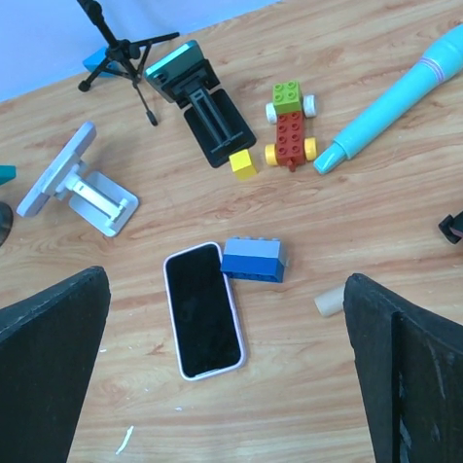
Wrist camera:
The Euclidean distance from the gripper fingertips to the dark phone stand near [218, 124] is 412 millimetres.
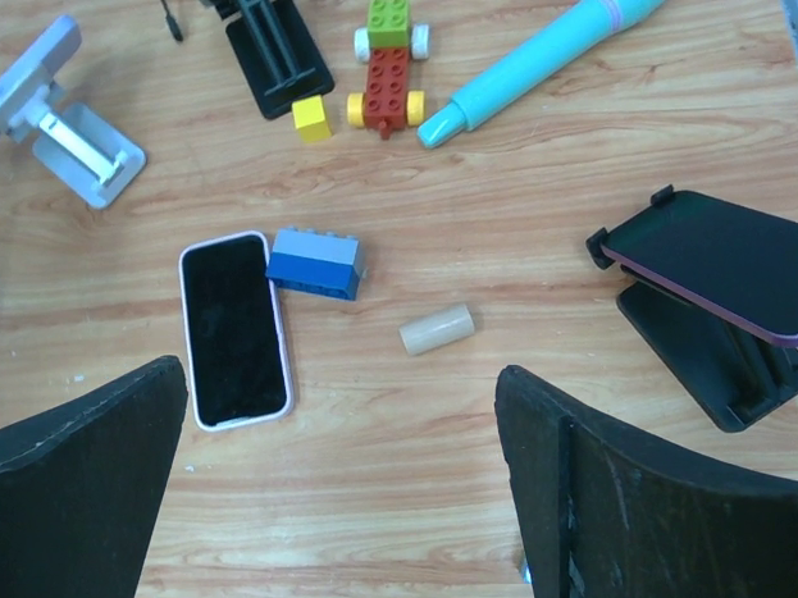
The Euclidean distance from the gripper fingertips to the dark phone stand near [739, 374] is 328 millimetres.
